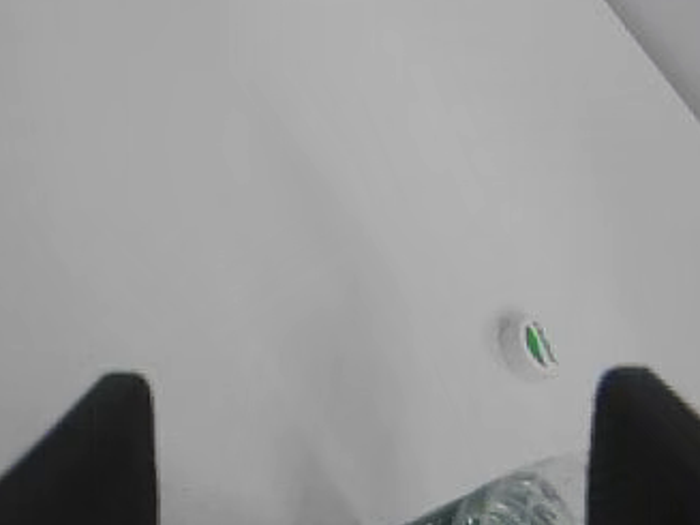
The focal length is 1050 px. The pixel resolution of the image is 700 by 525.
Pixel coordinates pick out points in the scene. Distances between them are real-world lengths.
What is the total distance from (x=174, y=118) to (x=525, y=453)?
0.231 m

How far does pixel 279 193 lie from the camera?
49.4 cm

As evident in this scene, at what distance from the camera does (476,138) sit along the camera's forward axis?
2.055ft

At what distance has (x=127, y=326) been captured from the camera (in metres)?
0.407

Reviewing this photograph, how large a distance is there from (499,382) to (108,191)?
22.0cm

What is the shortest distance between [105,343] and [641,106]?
0.526 m

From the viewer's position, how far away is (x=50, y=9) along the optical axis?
0.454 m

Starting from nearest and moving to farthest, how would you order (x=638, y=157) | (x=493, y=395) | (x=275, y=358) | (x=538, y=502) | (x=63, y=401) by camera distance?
(x=538, y=502)
(x=63, y=401)
(x=275, y=358)
(x=493, y=395)
(x=638, y=157)

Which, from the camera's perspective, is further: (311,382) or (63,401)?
(311,382)

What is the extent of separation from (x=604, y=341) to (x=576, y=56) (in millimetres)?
250

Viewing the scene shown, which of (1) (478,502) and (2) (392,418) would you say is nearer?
(1) (478,502)

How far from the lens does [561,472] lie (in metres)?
0.321

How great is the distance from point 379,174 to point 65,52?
17.8cm

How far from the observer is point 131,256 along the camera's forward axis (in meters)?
0.423

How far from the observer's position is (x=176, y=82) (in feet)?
1.587

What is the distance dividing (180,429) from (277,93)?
19.4cm

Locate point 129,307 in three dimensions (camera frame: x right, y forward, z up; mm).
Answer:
(-85, 412, -17)

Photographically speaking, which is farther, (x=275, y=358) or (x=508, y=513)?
(x=275, y=358)

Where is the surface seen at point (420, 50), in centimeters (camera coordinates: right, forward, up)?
(4.3, 63.2, 12.9)

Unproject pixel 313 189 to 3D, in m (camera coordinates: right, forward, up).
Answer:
(-0.018, 0.511, 0.035)

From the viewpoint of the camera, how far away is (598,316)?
0.619 meters

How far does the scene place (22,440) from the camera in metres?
0.361

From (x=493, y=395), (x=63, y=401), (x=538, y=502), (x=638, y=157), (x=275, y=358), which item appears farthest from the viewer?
(x=638, y=157)
